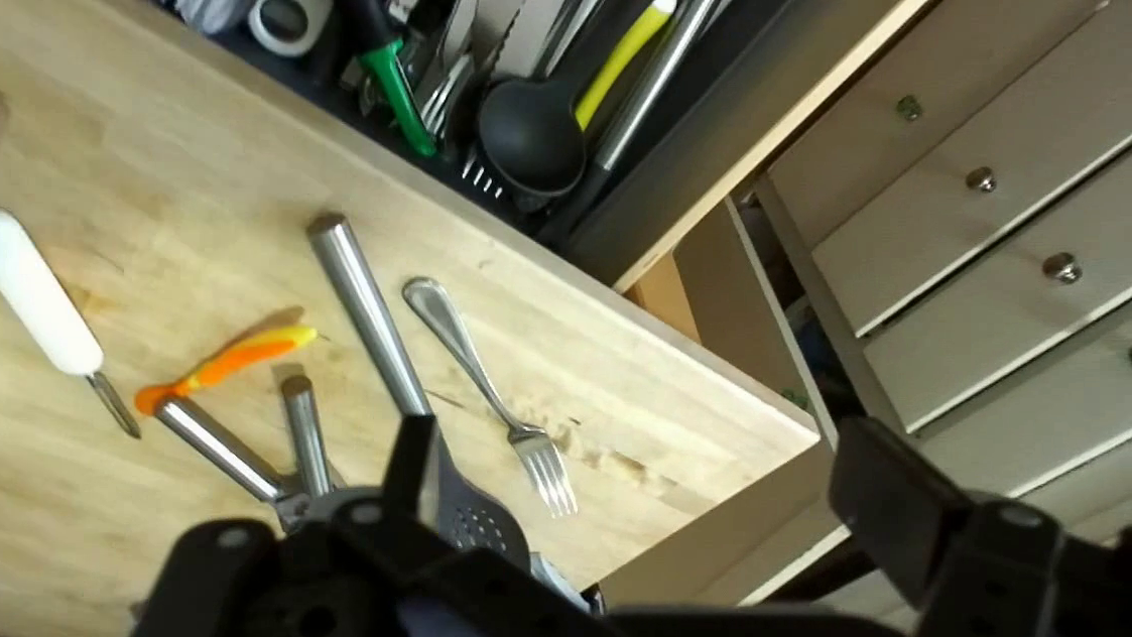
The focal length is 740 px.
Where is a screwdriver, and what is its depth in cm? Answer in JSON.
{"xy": [0, 245], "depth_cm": 37.7}
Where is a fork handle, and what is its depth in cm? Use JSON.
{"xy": [426, 295], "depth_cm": 42.0}
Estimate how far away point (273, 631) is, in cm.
11.1
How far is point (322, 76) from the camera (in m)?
0.499
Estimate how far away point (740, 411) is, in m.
0.490
